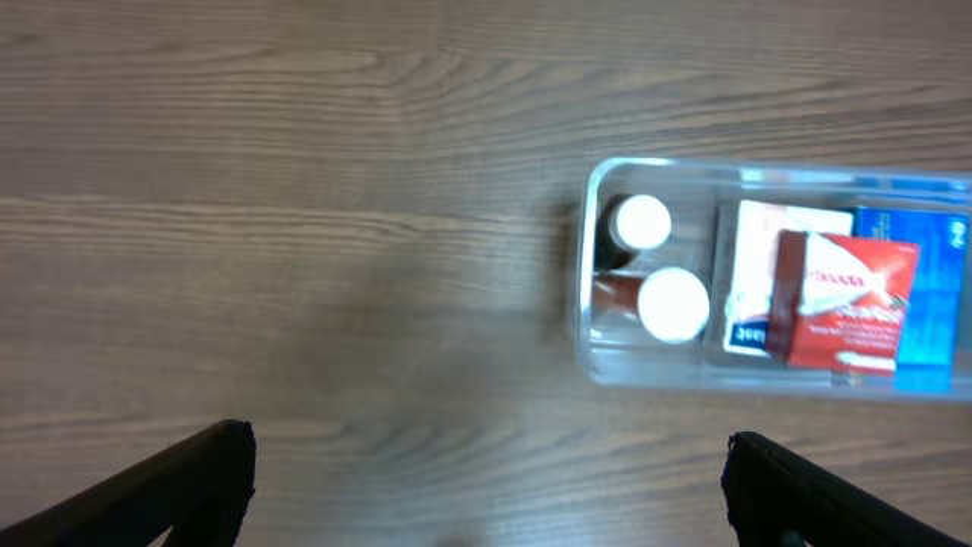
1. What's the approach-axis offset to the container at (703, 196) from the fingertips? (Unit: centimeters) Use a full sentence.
Measured along the approach axis, the fingertips are short of the container at (703, 196) by 29.8 centimeters.
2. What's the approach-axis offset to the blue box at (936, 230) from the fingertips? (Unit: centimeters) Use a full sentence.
Measured along the approach axis, the fingertips are short of the blue box at (936, 230) by 25.8 centimeters.
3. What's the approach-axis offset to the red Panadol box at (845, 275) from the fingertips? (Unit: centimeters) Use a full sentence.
Measured along the approach axis, the fingertips are short of the red Panadol box at (845, 275) by 20.7 centimeters.
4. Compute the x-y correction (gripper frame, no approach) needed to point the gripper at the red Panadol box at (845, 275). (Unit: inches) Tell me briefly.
Move 8.9 inches to the right and 2.5 inches down.
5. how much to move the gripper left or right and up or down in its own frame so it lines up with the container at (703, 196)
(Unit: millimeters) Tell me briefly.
It's 167 millimeters to the right and 41 millimeters down.
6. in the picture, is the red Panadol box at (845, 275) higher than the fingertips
Yes.
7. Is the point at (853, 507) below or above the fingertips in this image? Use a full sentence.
The point at (853, 507) appears below the fingertips in the image.
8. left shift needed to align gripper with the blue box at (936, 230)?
No
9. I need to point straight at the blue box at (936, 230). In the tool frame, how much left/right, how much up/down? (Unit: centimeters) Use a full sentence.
It's 32.1 centimeters to the right and 5.3 centimeters down in the gripper's frame.
